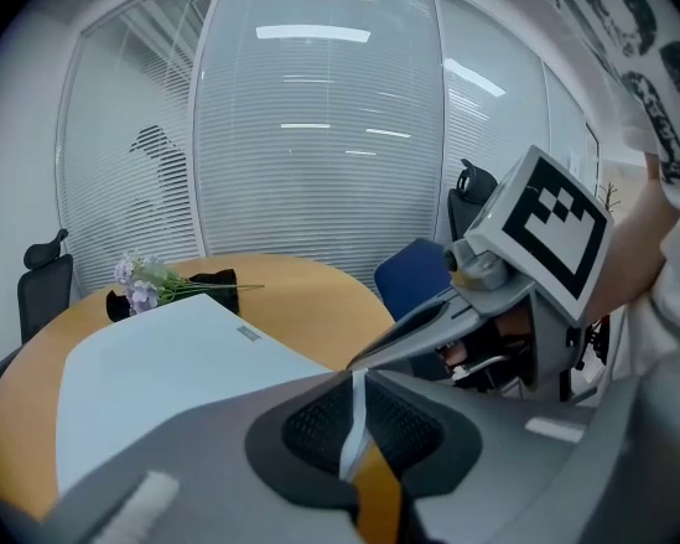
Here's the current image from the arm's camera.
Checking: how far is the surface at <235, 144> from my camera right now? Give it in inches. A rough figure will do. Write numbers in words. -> Twenty-four inches
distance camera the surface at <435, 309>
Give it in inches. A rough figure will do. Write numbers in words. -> Five inches
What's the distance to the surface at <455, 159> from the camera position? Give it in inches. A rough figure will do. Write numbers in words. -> Thirty inches
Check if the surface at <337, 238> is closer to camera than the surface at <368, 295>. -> No
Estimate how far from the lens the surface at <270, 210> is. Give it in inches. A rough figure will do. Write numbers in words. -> Twenty-nine inches
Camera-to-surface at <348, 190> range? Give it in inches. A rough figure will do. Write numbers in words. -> Thirty inches
